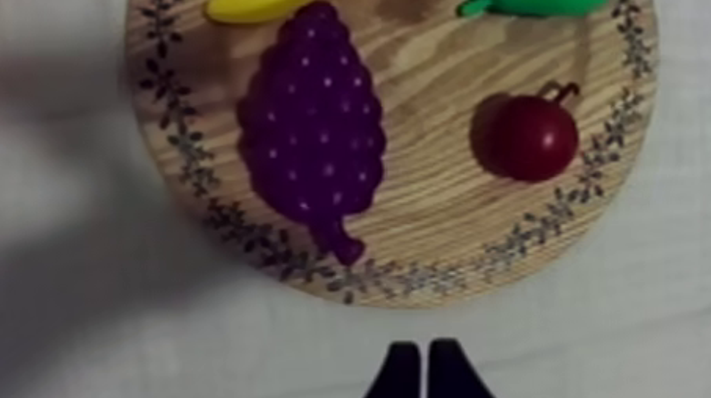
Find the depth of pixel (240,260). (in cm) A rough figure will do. Somewhere near 35 centimeters.
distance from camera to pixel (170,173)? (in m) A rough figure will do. I'd estimate 0.34 meters.
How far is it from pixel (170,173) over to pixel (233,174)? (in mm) It's about 36 millimeters.
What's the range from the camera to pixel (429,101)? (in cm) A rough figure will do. It's about 36 centimeters away.
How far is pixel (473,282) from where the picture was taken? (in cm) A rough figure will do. Looks like 36 centimeters.
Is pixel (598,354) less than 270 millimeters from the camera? no
